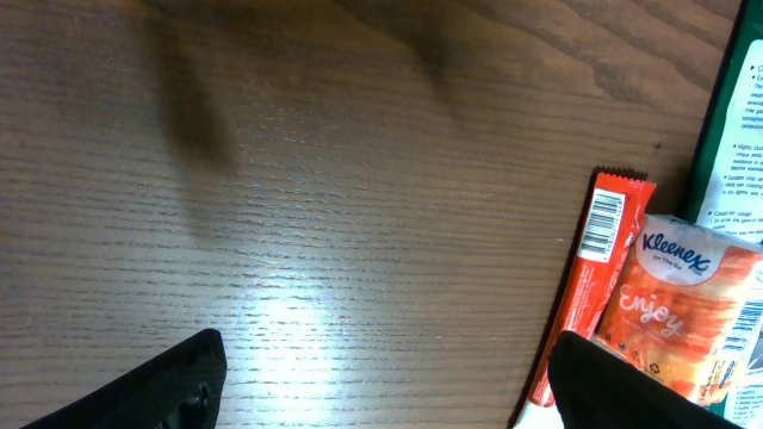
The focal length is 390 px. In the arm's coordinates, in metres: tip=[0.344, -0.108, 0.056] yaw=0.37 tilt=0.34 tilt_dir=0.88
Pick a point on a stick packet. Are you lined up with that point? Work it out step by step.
Stick packet: pixel (596, 274)
Spot straight below the gripper: (333, 252)
Offset right in the image: about 0.124 m
Offset up in the image: about -0.021 m
Image right, in the arm's axes = (cos(yaw), sin(yaw)) = (cos(0.37), sin(0.37)) = (0.932, 0.362)
Image up, in the arm's axes = (-sin(yaw), cos(yaw)) = (-0.362, 0.932)
Move = offset right * image right + offset up * image up = 0.124 * (0.932, 0.362) + (-0.021) * (-0.362, 0.932) = (0.123, 0.025) m
New position = tip + move = (0.344, -0.108) + (0.123, 0.025) = (0.467, -0.083) m
Distance to move = sqrt(0.123^2 + 0.025^2) = 0.126 m
Lined up (within 0.02 m)? 0.126 >= 0.02, so no
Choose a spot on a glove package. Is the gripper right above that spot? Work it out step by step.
Glove package: pixel (738, 131)
Spot straight below the gripper: (333, 252)
Offset right in the image: about 0.195 m
Offset up in the image: about 0.046 m
Image right, in the arm's axes = (cos(yaw), sin(yaw)) = (cos(0.37), sin(0.37)) = (0.932, 0.362)
Image up, in the arm's axes = (-sin(yaw), cos(yaw)) = (-0.362, 0.932)
Move = offset right * image right + offset up * image up = 0.195 * (0.932, 0.362) + 0.046 * (-0.362, 0.932) = (0.165, 0.113) m
New position = tip + move = (0.344, -0.108) + (0.165, 0.113) = (0.509, 0.005) m
Distance to move = sqrt(0.165^2 + 0.113^2) = 0.200 m
Lined up (within 0.02 m)? 0.200 >= 0.02, so no
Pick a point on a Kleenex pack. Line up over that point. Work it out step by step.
Kleenex pack: pixel (680, 311)
Spot straight below the gripper: (333, 252)
Offset right in the image: about 0.144 m
Offset up in the image: about -0.029 m
Image right, in the arm's axes = (cos(yaw), sin(yaw)) = (cos(0.37), sin(0.37)) = (0.932, 0.362)
Image up, in the arm's axes = (-sin(yaw), cos(yaw)) = (-0.362, 0.932)
Move = offset right * image right + offset up * image up = 0.144 * (0.932, 0.362) + (-0.029) * (-0.362, 0.932) = (0.145, 0.025) m
New position = tip + move = (0.344, -0.108) + (0.145, 0.025) = (0.489, -0.083) m
Distance to move = sqrt(0.145^2 + 0.025^2) = 0.147 m
Lined up already (within 0.02 m)? 0.147 >= 0.02, so no
